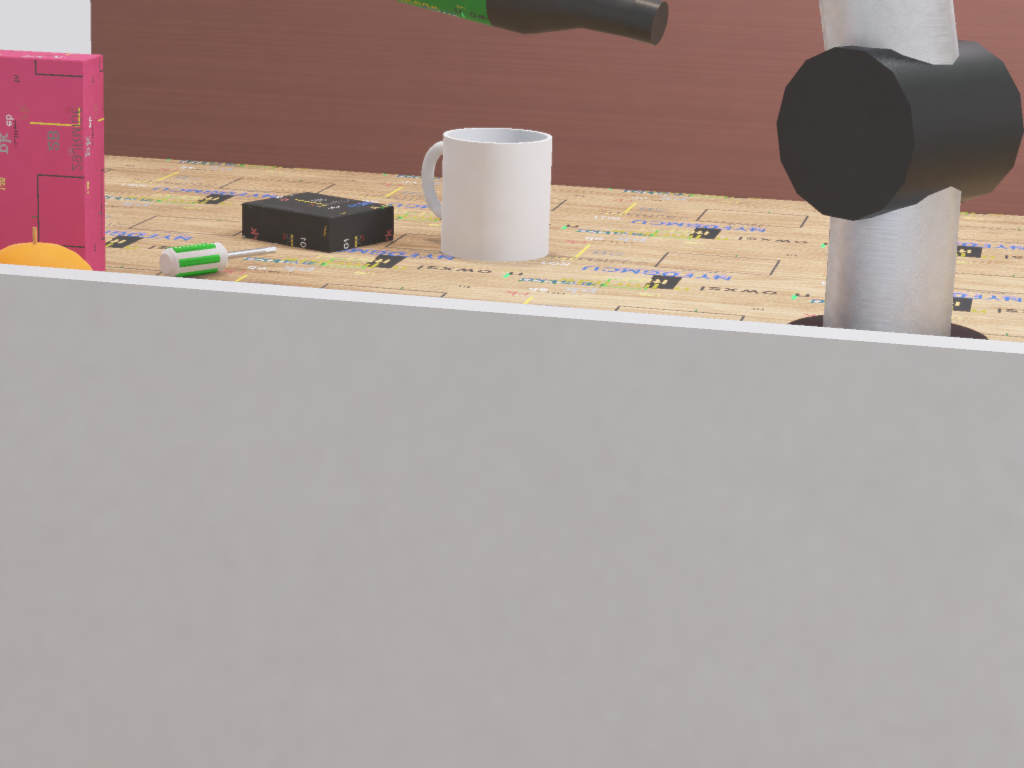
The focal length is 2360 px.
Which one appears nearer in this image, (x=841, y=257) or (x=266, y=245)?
(x=841, y=257)

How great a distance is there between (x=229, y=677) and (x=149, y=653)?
0.037 m

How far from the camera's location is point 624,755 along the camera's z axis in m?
0.993

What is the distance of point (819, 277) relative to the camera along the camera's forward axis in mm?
1790

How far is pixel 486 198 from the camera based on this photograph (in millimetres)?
1801

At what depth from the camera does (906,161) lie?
4.410ft

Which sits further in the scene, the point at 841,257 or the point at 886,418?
the point at 841,257

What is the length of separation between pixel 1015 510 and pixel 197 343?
34.3cm

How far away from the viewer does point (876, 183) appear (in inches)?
53.60

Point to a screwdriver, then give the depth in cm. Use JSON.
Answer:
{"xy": [202, 258], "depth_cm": 171.4}

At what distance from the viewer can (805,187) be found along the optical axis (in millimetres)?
1399

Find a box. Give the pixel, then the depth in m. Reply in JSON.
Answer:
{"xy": [318, 222], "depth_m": 1.825}

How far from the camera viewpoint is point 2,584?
1041 millimetres

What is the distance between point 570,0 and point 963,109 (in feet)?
1.088

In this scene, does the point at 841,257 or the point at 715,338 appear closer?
the point at 715,338

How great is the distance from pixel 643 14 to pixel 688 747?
2.351ft

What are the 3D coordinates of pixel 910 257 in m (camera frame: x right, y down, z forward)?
(0.235, -0.075, 1.391)

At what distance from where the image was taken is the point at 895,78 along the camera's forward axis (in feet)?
4.399

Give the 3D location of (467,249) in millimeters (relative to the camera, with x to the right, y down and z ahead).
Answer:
(-34, -103, 1815)
